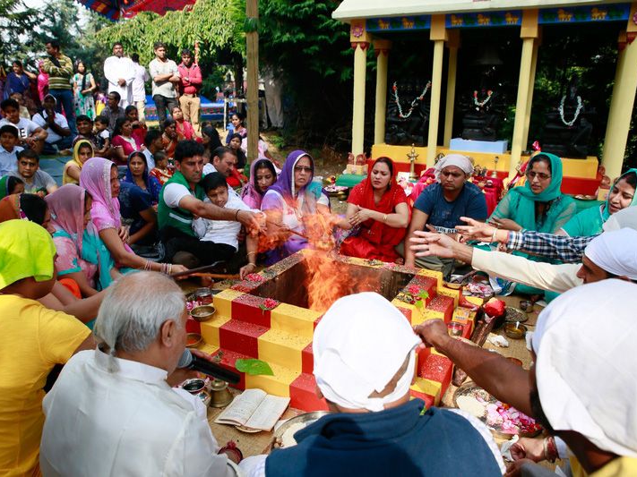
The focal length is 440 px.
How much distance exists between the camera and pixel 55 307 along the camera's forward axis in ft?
9.42

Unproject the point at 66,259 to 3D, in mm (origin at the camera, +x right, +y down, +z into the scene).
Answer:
(-2049, 175, 3578)

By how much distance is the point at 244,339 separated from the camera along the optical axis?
11.2 feet

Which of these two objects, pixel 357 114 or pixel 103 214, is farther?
pixel 357 114

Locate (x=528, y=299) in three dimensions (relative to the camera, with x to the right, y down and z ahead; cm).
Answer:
(233, 68, 496)

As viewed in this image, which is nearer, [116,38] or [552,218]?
[552,218]

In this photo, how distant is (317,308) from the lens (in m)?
4.31

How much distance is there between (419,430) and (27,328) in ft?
5.80

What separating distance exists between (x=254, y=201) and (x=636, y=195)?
13.5 ft

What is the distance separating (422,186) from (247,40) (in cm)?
391

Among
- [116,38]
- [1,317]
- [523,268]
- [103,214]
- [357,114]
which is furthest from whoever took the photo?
[116,38]

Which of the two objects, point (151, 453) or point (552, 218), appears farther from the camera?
point (552, 218)

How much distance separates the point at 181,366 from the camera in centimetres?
266

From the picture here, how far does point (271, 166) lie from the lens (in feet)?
19.6

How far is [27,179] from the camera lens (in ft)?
20.4

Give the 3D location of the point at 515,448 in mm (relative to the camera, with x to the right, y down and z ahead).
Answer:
(1122, 1199, 2545)

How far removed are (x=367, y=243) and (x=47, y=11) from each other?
2157cm

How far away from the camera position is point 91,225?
4093mm

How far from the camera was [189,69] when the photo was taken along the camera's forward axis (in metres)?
12.6

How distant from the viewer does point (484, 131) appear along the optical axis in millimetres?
10459

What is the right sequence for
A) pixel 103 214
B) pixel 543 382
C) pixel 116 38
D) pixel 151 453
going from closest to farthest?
1. pixel 543 382
2. pixel 151 453
3. pixel 103 214
4. pixel 116 38

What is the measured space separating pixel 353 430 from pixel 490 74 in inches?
508

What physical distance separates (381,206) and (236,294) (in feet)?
7.47
